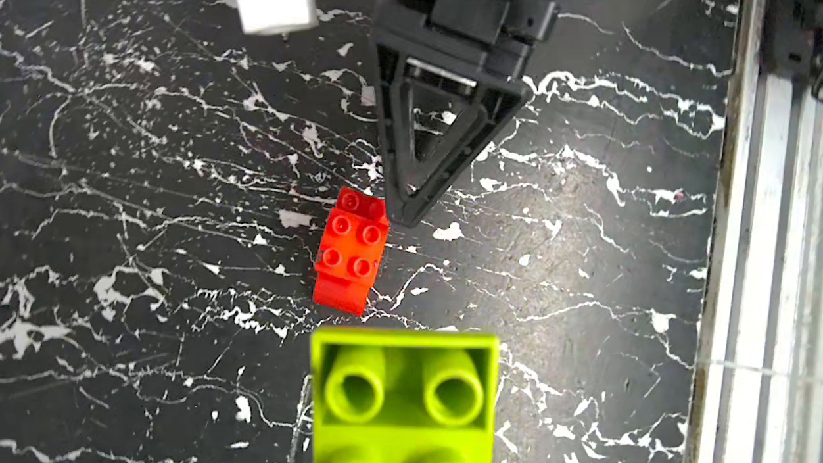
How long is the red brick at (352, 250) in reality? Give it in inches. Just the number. 2.6
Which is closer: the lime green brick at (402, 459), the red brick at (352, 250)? lime green brick
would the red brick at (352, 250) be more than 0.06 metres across no
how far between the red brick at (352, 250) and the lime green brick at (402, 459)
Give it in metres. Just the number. 0.168
